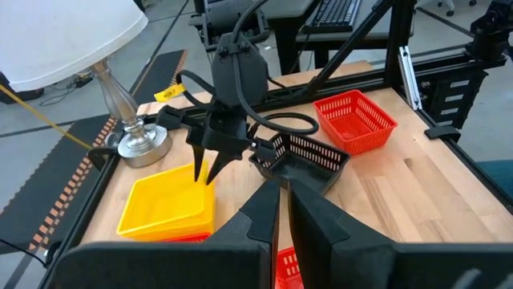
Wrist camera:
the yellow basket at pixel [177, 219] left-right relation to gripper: Left.
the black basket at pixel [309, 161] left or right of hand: Right.
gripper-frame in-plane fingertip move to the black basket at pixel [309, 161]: Right by 9.0 centimetres, then down by 15.3 centimetres.
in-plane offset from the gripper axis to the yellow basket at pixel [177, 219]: Left by 13.3 centimetres, then down by 17.9 centimetres.
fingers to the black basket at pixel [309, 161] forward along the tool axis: 39.0 centimetres.
